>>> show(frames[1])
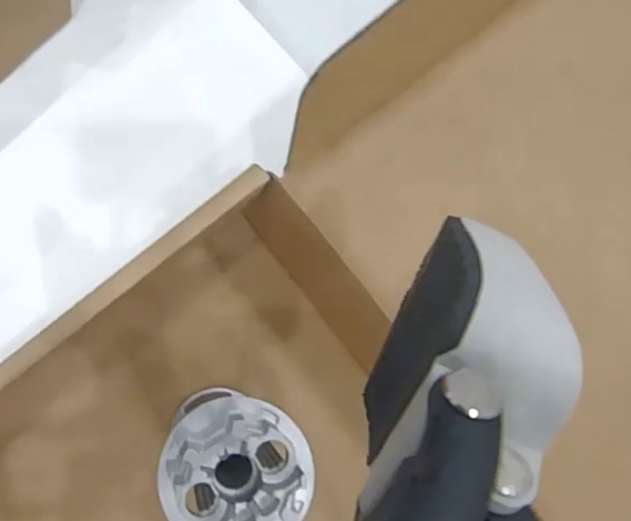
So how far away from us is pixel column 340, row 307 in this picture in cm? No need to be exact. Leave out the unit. 24
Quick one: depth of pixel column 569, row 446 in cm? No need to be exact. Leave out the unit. 22
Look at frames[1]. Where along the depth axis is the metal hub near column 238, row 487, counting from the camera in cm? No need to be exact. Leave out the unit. 20
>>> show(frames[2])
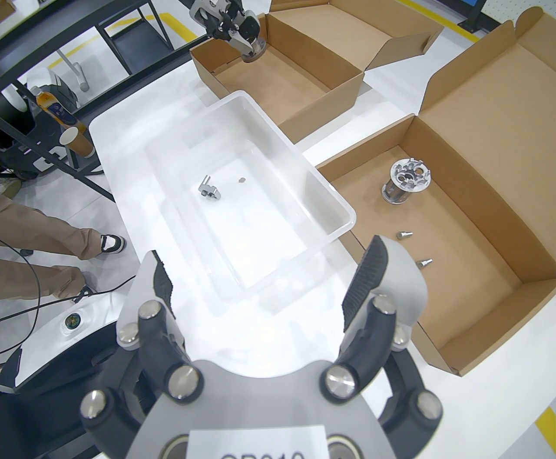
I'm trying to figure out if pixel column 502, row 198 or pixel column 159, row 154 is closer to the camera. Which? pixel column 502, row 198
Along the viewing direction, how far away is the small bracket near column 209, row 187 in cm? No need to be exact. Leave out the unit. 39
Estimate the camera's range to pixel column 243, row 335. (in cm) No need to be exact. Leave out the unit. 31
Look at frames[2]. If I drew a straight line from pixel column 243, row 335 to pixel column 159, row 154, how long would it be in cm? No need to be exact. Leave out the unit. 33
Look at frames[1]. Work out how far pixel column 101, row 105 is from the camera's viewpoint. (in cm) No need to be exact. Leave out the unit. 24
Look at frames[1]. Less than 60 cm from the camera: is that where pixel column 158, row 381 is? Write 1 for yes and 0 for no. 1
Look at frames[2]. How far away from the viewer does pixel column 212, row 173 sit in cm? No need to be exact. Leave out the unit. 41
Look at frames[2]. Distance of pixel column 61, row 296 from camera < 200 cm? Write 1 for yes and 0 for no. 1
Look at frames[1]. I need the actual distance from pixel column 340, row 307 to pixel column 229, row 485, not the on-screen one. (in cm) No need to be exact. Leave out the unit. 8
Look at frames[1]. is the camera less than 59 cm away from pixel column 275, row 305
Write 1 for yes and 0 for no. 1
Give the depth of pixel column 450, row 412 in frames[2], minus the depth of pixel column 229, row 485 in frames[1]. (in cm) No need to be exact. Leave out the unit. 5
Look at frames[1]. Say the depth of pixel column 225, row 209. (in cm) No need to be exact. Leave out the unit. 19
